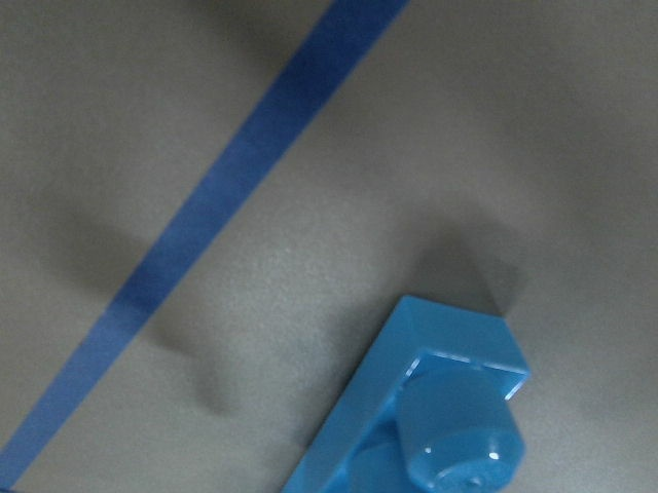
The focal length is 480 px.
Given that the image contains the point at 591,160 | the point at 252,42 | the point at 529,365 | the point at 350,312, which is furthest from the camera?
the point at 529,365

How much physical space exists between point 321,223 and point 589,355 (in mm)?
100

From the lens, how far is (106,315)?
0.389 feet

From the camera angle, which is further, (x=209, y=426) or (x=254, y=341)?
(x=209, y=426)

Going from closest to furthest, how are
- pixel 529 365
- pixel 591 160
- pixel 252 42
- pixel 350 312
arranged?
pixel 252 42 < pixel 591 160 < pixel 350 312 < pixel 529 365

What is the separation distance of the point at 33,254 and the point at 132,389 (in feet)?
0.17

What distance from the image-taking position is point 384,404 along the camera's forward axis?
119 mm

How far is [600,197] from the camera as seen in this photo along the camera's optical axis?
111mm

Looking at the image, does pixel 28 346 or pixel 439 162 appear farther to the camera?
pixel 28 346

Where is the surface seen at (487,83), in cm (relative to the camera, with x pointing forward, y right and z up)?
(9.1, 3.0, 3.2)

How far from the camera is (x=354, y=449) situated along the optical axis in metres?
0.13

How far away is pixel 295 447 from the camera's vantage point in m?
0.16

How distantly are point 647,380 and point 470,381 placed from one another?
91 millimetres

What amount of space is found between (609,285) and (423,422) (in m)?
0.07

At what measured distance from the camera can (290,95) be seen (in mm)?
89

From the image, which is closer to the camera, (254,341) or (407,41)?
(407,41)

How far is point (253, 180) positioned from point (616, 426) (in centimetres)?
16.6

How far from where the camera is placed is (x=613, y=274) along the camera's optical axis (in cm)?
12.7

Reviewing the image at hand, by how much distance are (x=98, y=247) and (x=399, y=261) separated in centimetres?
6.9

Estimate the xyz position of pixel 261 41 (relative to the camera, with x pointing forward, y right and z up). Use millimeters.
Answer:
(83, -12, 36)

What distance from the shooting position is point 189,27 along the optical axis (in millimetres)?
80

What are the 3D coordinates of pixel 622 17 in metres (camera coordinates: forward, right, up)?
(0.086, 0.053, 0.042)

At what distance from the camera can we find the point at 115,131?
0.09 metres
